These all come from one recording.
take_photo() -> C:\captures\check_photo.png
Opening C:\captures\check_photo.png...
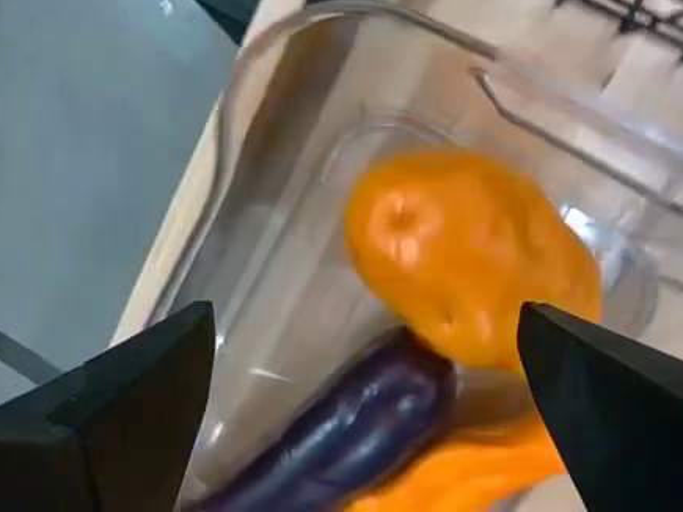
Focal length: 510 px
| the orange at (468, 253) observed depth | 157 mm |
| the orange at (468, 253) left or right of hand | right |
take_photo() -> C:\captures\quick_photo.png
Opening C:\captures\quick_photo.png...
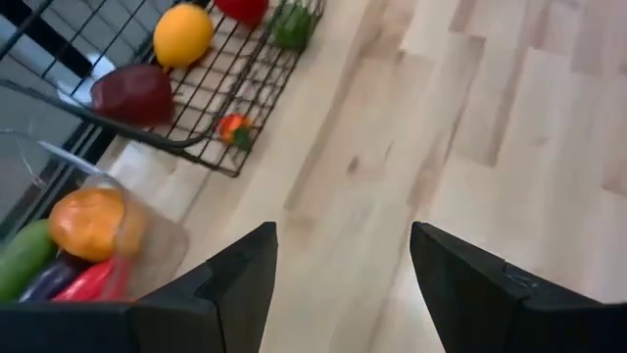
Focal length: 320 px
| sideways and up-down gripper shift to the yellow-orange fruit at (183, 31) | 160 mm left and 90 mm up |
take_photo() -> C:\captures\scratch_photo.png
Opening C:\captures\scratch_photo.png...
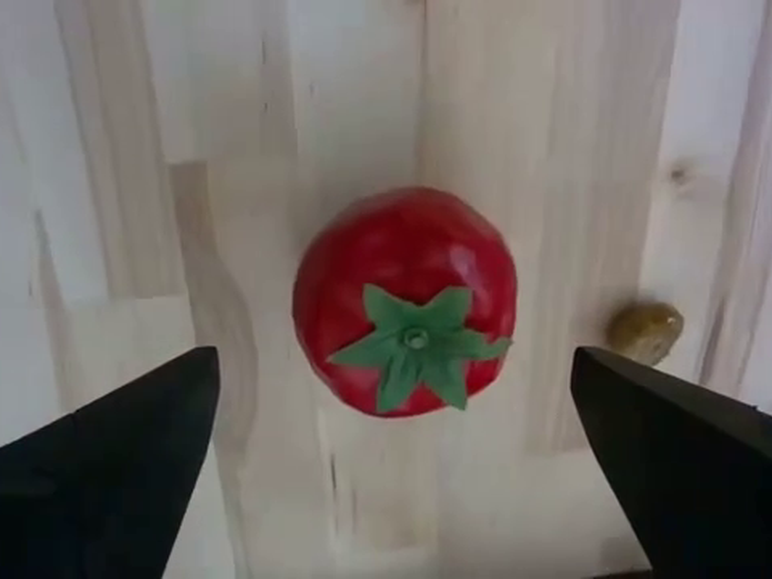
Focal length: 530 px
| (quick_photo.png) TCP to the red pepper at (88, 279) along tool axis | 119 mm |
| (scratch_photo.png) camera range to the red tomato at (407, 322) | 137 mm |
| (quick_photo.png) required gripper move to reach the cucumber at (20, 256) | 277 mm left, 106 mm down and 145 mm forward |
